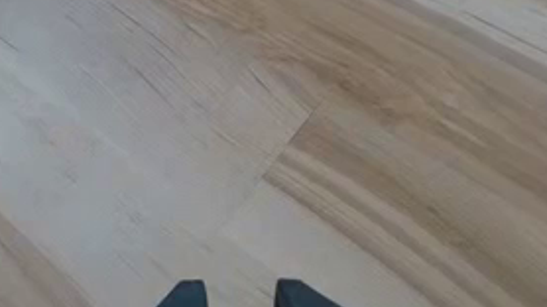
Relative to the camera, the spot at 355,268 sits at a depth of 150 mm.
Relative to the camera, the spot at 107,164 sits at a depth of 177 mm.
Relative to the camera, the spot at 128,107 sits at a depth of 183 mm.
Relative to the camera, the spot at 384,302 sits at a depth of 146 mm.
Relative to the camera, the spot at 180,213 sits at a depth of 166 mm.
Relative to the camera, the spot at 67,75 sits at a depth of 193 mm.
